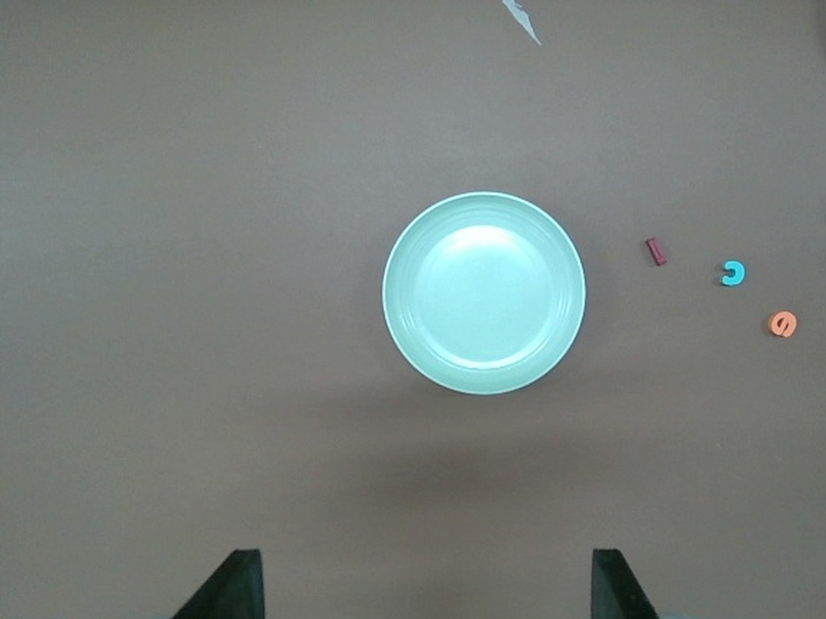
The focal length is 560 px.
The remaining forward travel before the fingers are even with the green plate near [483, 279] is 15.9 inches.
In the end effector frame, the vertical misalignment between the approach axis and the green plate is 3.9 inches up.
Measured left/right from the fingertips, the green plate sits 1.1 inches right.
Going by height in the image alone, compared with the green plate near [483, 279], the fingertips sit lower.
